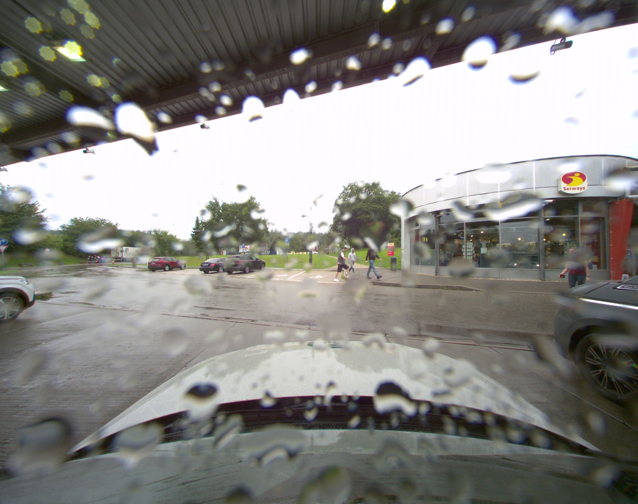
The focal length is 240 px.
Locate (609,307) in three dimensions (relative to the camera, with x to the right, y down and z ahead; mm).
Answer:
(2915, 576, 2437)

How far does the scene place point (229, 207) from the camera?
4990cm

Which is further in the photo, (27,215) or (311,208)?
(27,215)

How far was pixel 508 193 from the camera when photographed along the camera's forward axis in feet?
36.6

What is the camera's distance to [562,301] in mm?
2980

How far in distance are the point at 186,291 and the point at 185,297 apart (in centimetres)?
156

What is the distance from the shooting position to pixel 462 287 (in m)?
9.35

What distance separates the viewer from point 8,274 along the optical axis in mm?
5475

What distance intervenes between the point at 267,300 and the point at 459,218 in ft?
45.8

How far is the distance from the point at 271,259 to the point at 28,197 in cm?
4726

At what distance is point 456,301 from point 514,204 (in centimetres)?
787

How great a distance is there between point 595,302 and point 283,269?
870 inches

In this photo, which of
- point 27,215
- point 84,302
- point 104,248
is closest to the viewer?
point 84,302

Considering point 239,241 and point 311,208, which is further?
point 239,241

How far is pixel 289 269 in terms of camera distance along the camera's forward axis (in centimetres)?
2241

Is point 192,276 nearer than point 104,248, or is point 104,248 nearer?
point 192,276

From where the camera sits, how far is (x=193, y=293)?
9714 mm

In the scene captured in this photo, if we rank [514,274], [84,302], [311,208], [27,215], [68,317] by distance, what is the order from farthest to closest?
[27,215]
[311,208]
[514,274]
[84,302]
[68,317]

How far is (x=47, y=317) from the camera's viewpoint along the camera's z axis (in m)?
5.95

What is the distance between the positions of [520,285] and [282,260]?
2410 cm

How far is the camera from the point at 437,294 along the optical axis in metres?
8.52

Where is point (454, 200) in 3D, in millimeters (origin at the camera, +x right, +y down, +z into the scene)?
(6977, -2616, 12711)

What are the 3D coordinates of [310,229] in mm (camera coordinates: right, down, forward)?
(-1314, -2004, 23393)
